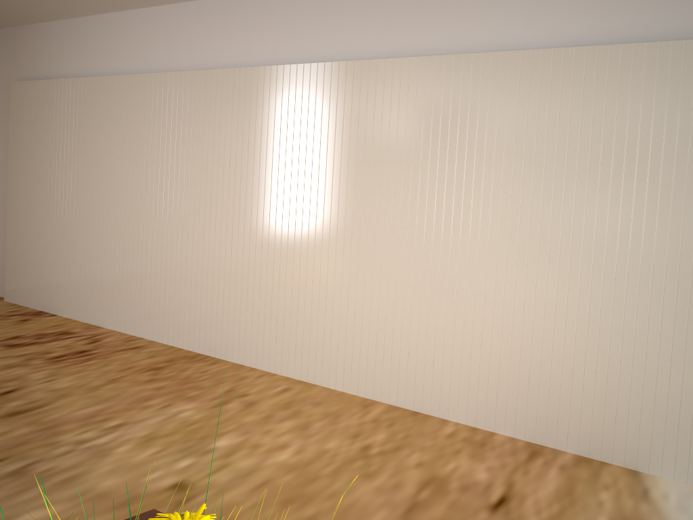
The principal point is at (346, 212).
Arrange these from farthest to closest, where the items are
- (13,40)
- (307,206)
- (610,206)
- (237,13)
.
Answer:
(13,40)
(237,13)
(307,206)
(610,206)

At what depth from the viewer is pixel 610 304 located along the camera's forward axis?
9.15 ft

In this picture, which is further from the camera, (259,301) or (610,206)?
(259,301)

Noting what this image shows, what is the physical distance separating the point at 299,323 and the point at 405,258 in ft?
2.78

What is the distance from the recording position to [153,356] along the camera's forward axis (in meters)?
4.02

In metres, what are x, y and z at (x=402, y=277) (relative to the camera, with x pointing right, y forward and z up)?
(0.31, 3.34, -0.37)

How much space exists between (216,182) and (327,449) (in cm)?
197

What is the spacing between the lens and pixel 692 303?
2.62 metres

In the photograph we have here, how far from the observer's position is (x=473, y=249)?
3126mm

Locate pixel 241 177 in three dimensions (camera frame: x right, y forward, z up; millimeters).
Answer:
(-686, 3924, 230)

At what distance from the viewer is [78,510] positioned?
2.17 m

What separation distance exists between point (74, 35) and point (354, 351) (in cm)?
351

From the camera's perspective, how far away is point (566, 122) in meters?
2.88

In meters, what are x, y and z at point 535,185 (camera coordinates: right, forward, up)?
(0.94, 2.96, 0.13)

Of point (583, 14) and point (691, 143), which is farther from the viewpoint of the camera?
point (583, 14)

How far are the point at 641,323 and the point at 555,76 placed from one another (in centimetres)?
122

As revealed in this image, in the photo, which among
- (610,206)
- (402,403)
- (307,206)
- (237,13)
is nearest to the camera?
(610,206)

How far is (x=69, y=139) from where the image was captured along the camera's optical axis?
4.85 meters

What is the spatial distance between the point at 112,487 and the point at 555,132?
249cm

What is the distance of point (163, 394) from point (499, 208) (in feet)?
6.89

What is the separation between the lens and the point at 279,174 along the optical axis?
12.4 feet

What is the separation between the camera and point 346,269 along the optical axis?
11.6 ft

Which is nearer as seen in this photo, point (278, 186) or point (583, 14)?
point (583, 14)
